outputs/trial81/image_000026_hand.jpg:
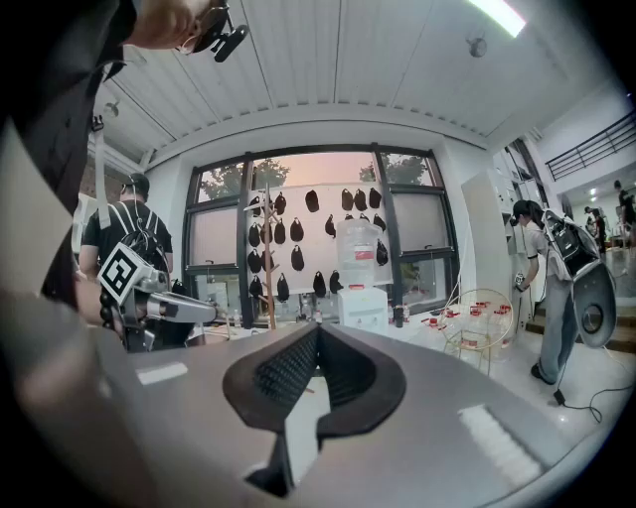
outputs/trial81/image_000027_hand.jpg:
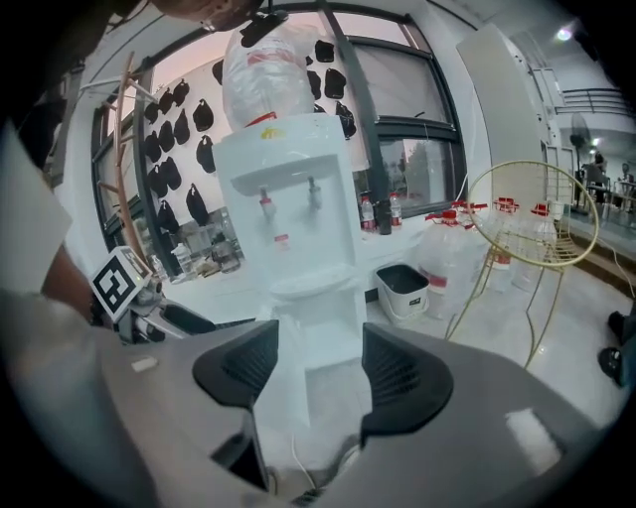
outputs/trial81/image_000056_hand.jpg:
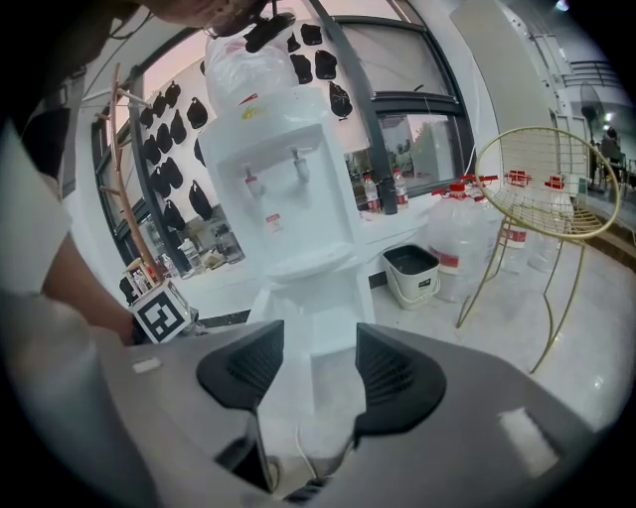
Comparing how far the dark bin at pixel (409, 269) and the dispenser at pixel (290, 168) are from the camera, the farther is the dark bin.
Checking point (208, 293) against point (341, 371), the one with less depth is point (341, 371).
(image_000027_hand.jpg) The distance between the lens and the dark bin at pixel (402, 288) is 2 ft.
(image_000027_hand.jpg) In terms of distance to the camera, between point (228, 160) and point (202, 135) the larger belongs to point (202, 135).
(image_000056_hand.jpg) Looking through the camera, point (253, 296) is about 3 ft away.
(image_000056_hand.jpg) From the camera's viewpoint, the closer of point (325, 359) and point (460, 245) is point (460, 245).
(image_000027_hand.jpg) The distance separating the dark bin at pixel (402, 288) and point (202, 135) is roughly 5 ft.
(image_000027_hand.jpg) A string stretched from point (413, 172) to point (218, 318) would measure 6 ft.
